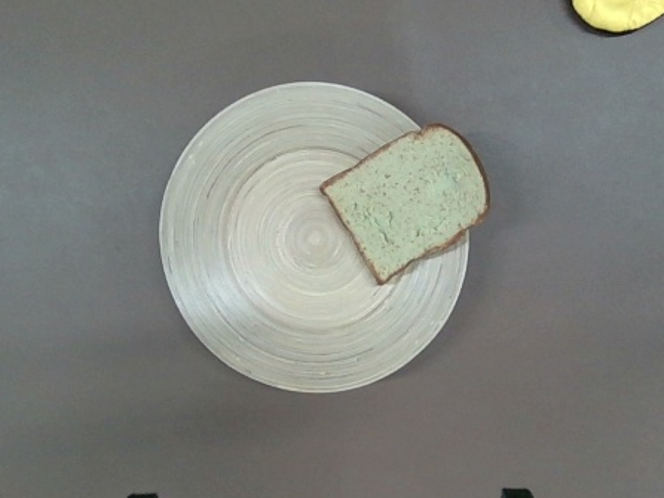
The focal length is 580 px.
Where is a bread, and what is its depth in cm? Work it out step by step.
Pixel: (410, 199)
Edges: (353, 234), (477, 159)
Apparent size = sqrt((477 - 353)^2 + (234 - 159)^2) = 145 px
Real size: about 13.8 cm
Depth = focal length * real size / apparent size = 580 * 13.8 / 145 = 55.2 cm
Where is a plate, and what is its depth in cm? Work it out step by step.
Pixel: (271, 281)
Edges: (245, 99), (371, 382)
Apparent size = sqrt((371 - 245)^2 + (382 - 99)^2) = 310 px
Real size: about 30.0 cm
Depth = focal length * real size / apparent size = 580 * 30.0 / 310 = 56.1 cm
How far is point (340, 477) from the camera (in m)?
0.629
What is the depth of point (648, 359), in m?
0.592
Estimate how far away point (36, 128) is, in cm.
59.0
